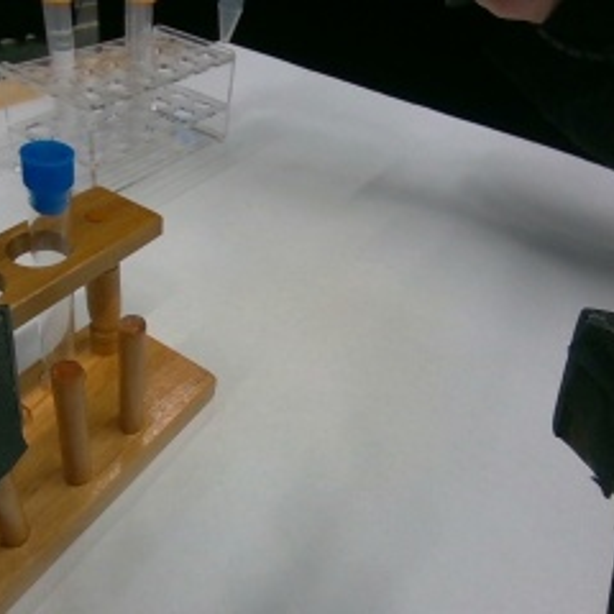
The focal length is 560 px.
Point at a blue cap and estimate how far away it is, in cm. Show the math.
Position in the image: (44, 154)
Opposite edges: (47, 141), (47, 213)
Size in pixels = 213 - 141 = 72 px
Real size ~ 2.2 cm
Distance = focal length * real size / size in pixels = 560 * 2.2 / 72 = 17.1 cm
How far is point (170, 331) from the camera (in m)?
0.292
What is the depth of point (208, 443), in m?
0.241
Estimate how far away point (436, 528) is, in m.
0.222
